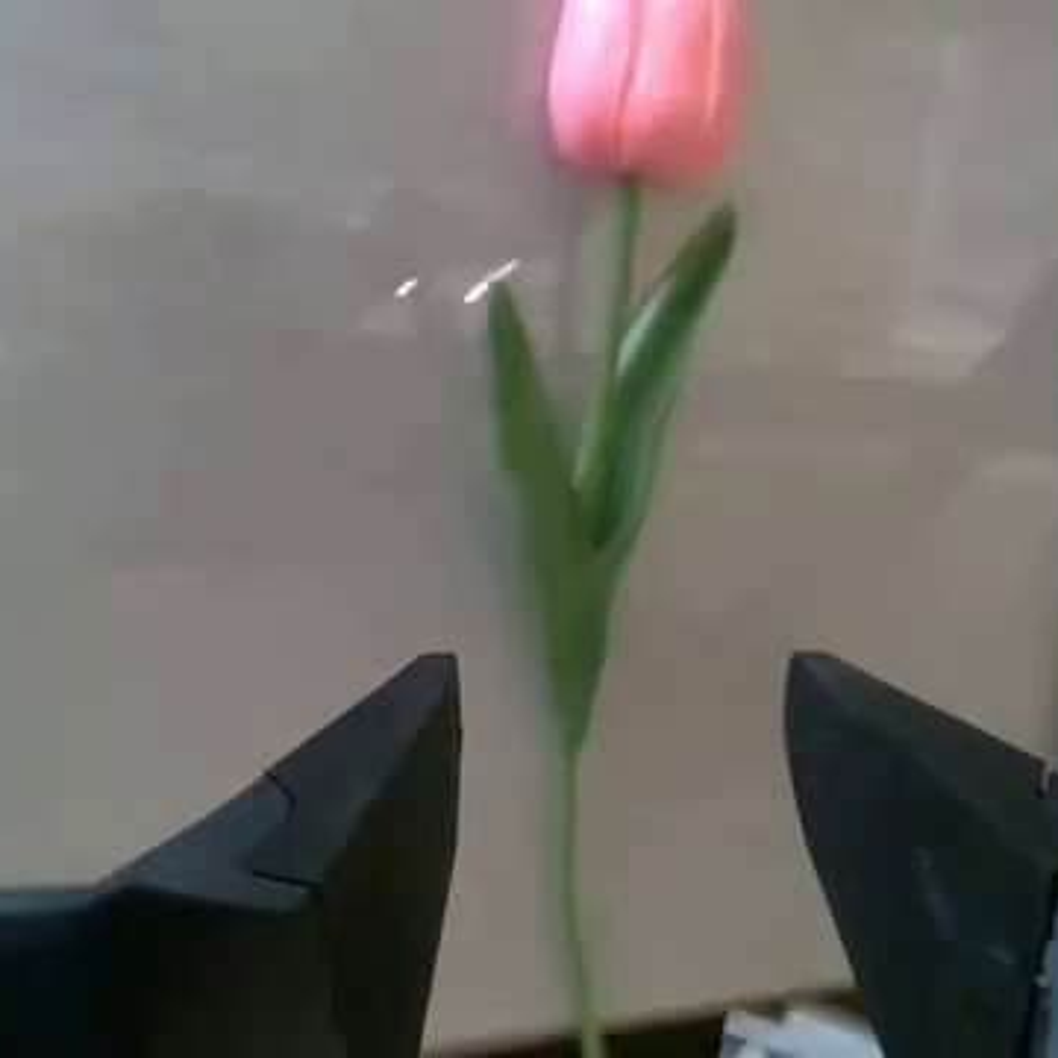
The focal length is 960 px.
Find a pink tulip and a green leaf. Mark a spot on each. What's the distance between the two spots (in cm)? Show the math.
Pink tulip: pixel (648, 54), depth ≈ 16.0 cm
Green leaf: pixel (556, 548), depth ≈ 19.7 cm
Difference across the image ≈ 8.5 cm
Depth difference = 19.7 - 16.0 = 3.7 cm
Straight-line distance = √(difference across the image² + depth difference²) = √(8.5² + 3.7²) = 9.3 cm
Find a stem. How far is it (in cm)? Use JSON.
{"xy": [571, 750], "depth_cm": 21.7}
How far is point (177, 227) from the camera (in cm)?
16.5
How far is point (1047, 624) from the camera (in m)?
0.251
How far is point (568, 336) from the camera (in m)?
0.191
